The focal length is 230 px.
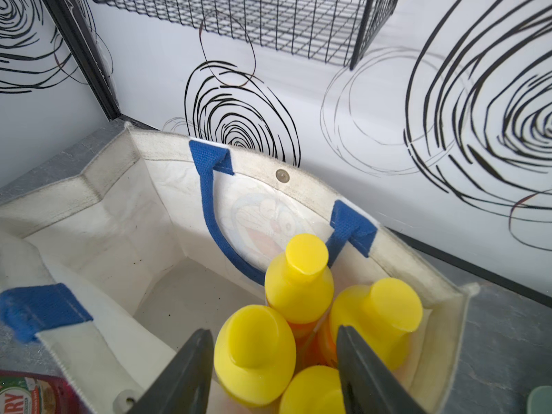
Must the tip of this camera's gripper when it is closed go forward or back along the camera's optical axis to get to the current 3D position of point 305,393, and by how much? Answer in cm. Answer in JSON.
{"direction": "forward", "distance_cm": 3.8}

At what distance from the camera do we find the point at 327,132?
42.2 cm

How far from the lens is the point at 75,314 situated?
14.4cm

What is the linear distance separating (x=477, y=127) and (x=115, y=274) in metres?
0.480

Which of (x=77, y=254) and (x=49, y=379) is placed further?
(x=49, y=379)

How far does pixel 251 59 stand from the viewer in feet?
1.331

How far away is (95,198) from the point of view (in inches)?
7.76

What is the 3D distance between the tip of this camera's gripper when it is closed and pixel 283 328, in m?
0.052

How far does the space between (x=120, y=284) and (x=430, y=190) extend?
0.473 m

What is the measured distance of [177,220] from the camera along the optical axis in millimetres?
312

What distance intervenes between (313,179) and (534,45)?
274 mm

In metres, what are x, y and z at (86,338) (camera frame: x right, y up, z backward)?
(-0.112, -0.072, -0.135)

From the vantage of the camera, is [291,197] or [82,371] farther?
[291,197]

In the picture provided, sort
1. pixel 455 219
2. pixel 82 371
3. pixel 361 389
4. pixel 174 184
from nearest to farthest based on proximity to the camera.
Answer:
pixel 361 389, pixel 82 371, pixel 174 184, pixel 455 219

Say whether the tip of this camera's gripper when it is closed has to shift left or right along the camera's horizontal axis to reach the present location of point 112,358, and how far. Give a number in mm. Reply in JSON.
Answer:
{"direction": "left", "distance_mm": 96}

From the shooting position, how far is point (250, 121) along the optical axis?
0.490 meters

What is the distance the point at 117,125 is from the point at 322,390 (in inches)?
28.87

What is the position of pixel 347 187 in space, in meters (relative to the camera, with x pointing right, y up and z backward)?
(0.144, 0.037, -0.472)

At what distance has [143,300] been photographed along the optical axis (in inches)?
13.40

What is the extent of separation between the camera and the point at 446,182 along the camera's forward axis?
0.372 meters

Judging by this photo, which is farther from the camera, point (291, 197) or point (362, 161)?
point (362, 161)

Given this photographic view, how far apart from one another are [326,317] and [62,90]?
0.770 meters

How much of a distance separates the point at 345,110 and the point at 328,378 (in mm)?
354

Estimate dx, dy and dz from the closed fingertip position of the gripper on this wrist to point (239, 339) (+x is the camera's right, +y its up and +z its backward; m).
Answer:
(-0.019, -0.015, -0.027)

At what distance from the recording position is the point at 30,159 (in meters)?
0.558

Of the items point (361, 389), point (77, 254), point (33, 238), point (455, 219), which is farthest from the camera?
point (455, 219)

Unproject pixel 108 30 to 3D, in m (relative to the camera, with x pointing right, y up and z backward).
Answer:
(-0.390, 0.383, -0.531)
